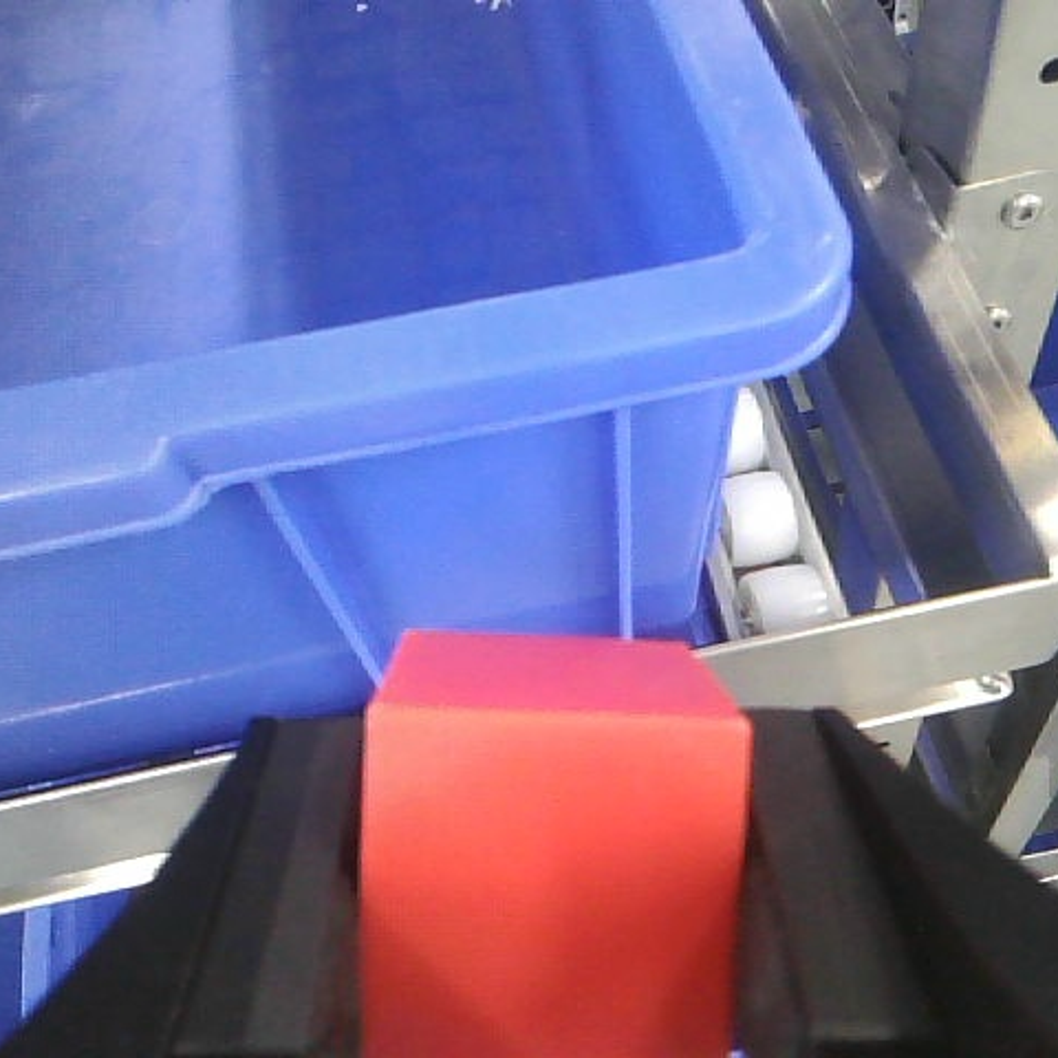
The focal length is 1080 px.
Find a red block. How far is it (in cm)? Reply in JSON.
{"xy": [554, 814], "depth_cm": 9.5}
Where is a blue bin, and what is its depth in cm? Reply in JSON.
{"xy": [236, 446], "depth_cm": 17.6}
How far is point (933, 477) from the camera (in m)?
0.37
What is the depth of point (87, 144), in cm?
46.9
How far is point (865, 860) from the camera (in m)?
0.09
